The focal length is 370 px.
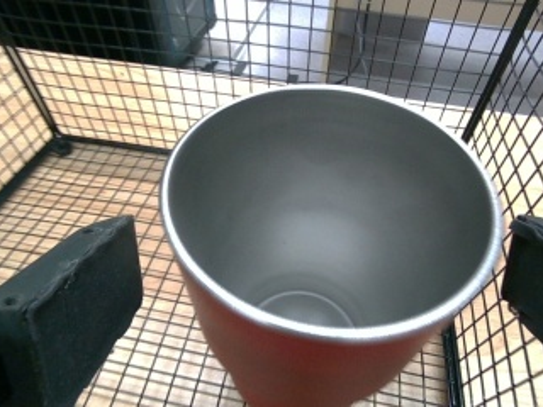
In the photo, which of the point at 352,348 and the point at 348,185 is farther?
the point at 348,185

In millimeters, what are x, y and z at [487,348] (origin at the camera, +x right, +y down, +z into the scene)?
(124, 83, 204)

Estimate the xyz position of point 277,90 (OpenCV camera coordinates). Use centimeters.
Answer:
(0.2, -3.8, 12.3)

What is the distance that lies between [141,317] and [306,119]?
15.7 centimetres

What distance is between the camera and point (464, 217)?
4.02 inches

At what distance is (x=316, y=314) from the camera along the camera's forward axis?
147 mm

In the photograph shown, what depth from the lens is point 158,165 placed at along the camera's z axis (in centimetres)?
30.8

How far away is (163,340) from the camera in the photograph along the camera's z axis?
21.0cm

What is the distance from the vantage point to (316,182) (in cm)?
14.6

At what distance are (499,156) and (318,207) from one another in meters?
0.250

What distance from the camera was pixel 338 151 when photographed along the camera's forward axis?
0.454 ft

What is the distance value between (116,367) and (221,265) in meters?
0.114

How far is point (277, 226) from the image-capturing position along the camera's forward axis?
0.149m

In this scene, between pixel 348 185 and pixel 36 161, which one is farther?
pixel 36 161

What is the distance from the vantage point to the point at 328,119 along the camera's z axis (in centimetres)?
13.2

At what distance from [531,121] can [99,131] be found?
41.6 centimetres

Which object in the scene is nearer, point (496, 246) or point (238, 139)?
point (496, 246)
